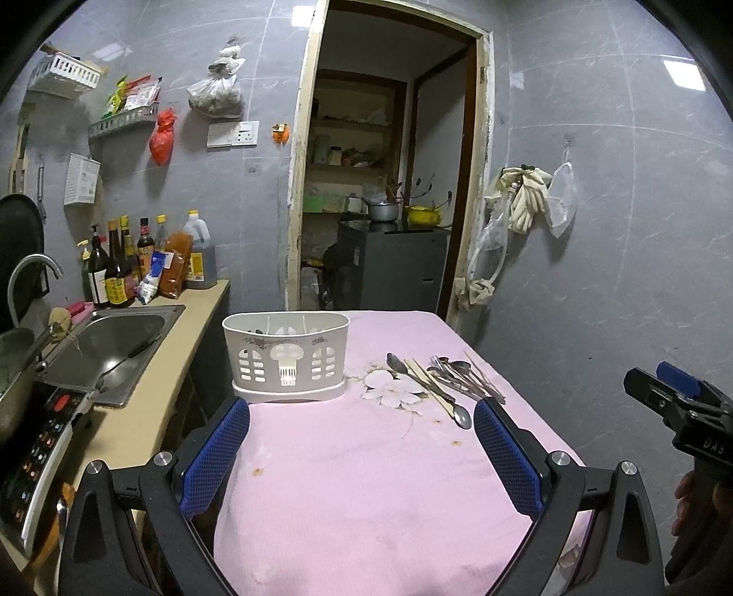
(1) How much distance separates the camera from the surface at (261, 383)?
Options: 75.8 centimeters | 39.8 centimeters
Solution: 39.8 centimeters
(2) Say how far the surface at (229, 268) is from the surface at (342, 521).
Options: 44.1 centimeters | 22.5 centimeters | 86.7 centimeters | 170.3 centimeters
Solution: 86.7 centimeters
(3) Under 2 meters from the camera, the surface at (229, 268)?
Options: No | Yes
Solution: Yes
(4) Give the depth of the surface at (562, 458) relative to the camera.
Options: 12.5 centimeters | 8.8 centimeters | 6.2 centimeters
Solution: 6.2 centimeters
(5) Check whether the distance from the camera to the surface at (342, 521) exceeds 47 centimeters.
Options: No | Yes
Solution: No
